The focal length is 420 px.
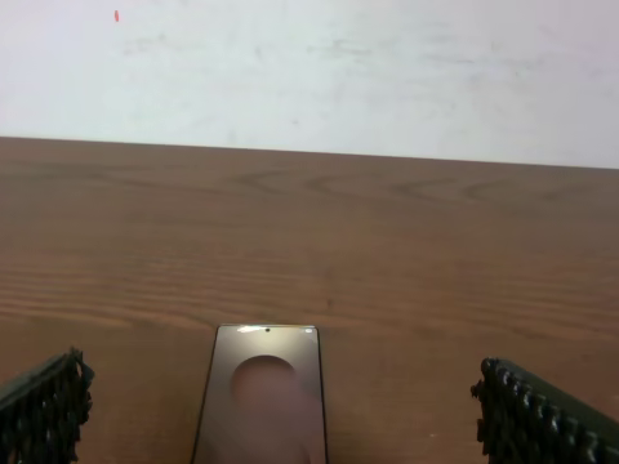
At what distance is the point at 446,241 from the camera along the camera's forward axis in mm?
447

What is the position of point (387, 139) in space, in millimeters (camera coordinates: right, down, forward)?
(111, -131, 604)

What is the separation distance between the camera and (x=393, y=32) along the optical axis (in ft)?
1.735

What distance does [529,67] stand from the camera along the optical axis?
0.560 m

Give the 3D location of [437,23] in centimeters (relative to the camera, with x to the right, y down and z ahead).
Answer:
(15.9, -25.9, 52.6)

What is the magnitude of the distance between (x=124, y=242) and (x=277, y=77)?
0.978 ft

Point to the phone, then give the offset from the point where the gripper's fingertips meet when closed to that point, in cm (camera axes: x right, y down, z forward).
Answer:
[266,401], offset (-2.3, 7.6, 17.5)

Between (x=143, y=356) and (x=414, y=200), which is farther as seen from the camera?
(x=414, y=200)

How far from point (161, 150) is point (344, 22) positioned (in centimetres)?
29.6

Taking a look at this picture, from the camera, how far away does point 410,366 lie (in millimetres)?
306

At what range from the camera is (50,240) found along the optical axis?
387 mm

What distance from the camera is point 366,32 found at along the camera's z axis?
1.730 ft

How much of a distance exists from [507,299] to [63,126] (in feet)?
1.943

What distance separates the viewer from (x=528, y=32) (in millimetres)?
537

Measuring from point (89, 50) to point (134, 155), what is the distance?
0.141 m

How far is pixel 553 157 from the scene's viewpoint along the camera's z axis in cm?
63.3

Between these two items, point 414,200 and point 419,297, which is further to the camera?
point 414,200

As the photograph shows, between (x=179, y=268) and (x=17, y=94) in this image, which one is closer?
(x=179, y=268)
